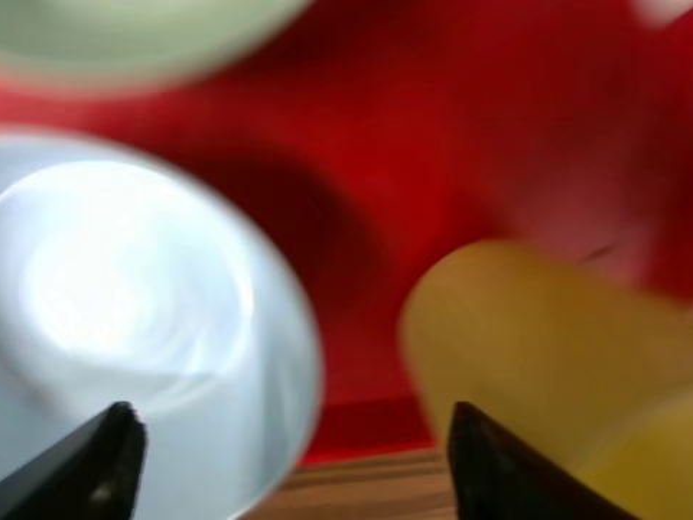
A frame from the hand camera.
Q: Is the green bowl near (81, 29) past the 7 cm mark from the gripper's fingertips when measured in a straight line? Return a boolean.
A: True
Q: Which vertical direction in the image is the pale blue-white bowl near (81, 302) from the green bowl near (81, 29)? Answer up or down.
A: Down.
Q: Which way should the gripper move sideways to get away from the pale blue-white bowl near (81, 302), left or right?
A: Right.
